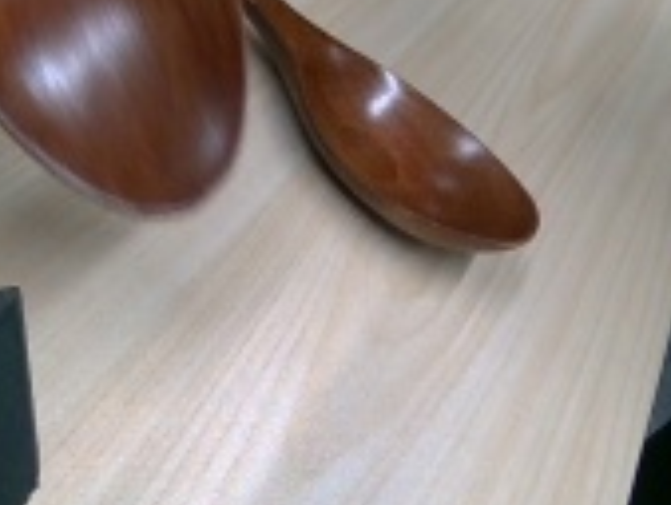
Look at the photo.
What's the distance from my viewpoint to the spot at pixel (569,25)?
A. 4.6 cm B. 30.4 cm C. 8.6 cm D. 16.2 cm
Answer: B
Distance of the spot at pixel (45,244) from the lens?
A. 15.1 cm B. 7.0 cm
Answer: A
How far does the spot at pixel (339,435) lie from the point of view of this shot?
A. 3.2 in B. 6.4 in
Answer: B
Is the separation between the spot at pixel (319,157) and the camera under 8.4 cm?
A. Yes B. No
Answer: B
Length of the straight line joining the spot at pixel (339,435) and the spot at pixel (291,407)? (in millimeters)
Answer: 11 mm.
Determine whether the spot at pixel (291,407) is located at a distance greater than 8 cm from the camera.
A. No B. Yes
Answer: B
